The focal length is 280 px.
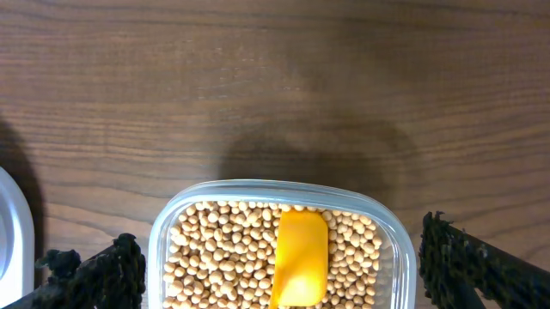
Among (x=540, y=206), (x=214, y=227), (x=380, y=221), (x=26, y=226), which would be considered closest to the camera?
(x=380, y=221)

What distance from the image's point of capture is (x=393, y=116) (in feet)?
0.718

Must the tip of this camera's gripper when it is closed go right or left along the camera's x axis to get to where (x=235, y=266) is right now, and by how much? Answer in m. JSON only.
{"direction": "left", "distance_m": 0.023}

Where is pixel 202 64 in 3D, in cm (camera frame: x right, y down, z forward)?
(-5.9, -7.4, 23.3)

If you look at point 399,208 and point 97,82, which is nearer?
point 399,208

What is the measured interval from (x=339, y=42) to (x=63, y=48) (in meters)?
0.241

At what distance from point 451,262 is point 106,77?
27.4 cm

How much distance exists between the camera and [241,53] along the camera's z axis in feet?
0.749

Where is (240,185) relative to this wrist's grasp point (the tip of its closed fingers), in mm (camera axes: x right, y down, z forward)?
(-19, -15, 74)

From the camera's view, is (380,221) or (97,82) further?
(97,82)

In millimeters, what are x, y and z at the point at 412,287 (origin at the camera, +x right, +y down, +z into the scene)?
(80, 77, 158)

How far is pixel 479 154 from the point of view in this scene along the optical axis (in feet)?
0.701

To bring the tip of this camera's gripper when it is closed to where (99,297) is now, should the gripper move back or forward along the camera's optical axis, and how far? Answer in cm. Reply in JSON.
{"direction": "back", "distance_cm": 1.8}

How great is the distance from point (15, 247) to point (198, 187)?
200 mm

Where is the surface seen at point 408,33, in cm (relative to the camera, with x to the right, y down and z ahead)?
(10.5, -9.2, 21.3)

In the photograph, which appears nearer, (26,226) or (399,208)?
(399,208)

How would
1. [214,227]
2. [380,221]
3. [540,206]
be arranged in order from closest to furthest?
[380,221] → [214,227] → [540,206]

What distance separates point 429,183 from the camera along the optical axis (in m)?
0.220

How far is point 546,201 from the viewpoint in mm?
211

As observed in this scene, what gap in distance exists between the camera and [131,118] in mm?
243

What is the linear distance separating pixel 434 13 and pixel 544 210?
17.3cm

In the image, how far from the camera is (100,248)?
0.256m

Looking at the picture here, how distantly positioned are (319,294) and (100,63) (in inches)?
10.00

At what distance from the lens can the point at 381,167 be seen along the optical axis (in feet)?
0.731

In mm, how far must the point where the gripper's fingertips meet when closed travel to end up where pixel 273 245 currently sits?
91

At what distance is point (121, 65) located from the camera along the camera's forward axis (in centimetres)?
24.1

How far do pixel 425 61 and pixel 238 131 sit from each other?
157mm
